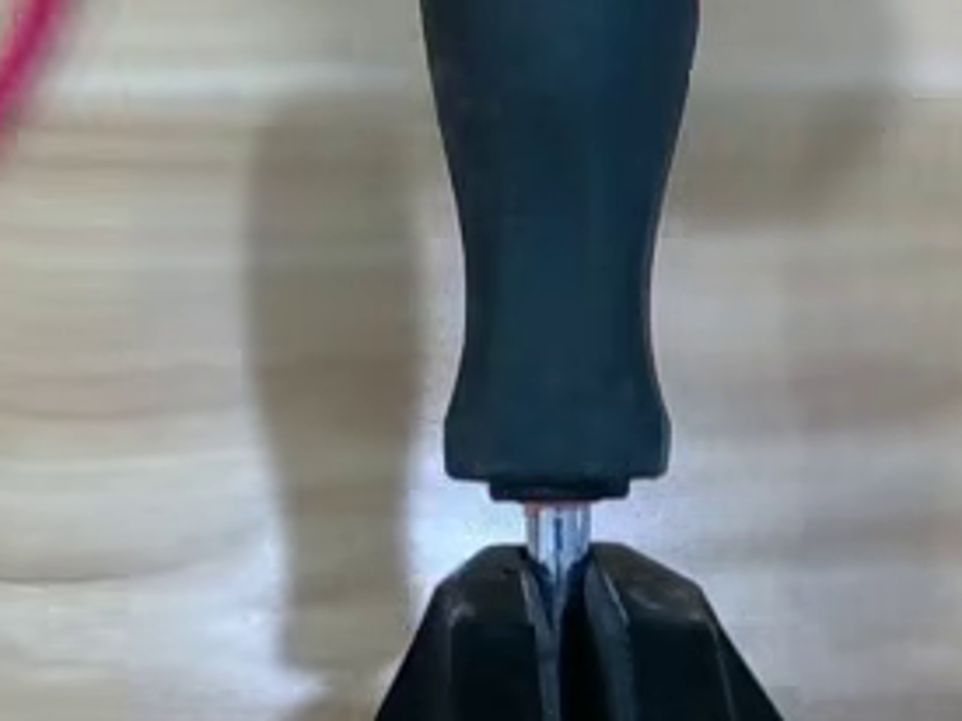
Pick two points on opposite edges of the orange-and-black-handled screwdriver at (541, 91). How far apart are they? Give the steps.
True size ≈ 2.1 cm
Opposite edges: (435, 91), (687, 91)
Size in the image = 687 - 435 = 252 px
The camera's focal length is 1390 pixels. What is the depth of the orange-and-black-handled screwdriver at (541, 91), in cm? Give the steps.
Depth = focal length * true size / size in the image = 1390 * 2.1 / 252 = 11.6 cm
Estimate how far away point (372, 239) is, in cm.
20.5
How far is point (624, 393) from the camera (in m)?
0.115
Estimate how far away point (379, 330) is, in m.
0.202
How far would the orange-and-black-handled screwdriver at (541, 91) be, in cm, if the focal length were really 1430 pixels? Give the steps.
Depth = focal length * true size / size in the image = 1430 * 2.1 / 252 = 11.9 cm
